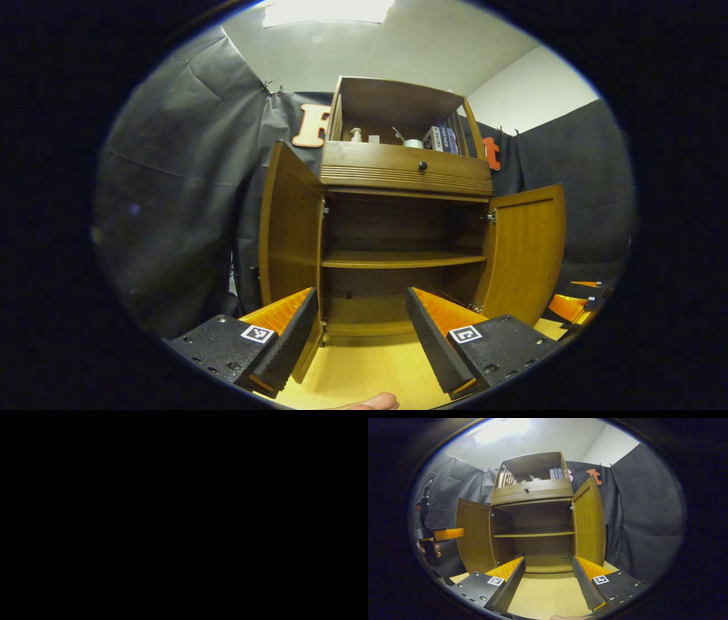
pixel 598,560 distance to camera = 24.1 centimeters
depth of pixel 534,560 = 75.1 centimeters
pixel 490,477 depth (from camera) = 86.7 centimeters
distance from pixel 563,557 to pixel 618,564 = 84.5 centimeters
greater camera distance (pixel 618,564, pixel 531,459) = pixel 618,564
